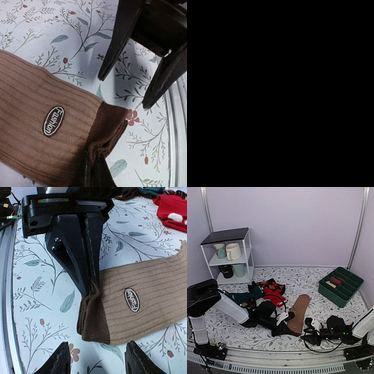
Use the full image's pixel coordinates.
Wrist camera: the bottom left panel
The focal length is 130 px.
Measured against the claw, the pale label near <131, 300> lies right.
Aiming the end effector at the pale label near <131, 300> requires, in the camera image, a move up.
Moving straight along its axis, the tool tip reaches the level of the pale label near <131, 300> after 5 cm.
